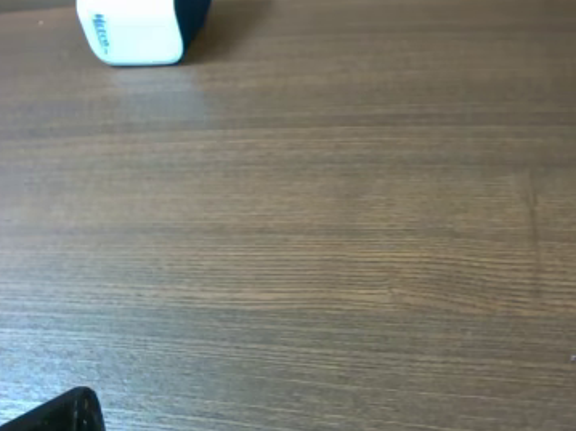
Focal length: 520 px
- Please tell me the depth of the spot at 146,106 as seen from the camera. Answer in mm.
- I'd estimate 434 mm.
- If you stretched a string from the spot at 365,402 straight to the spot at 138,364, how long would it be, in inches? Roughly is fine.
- approx 5 in
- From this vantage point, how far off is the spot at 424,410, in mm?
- Around 219 mm.
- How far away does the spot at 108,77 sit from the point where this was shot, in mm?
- About 479 mm.
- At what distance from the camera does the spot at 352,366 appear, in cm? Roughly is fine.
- It's 24 cm away.
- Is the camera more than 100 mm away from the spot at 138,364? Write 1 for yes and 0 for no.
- 1
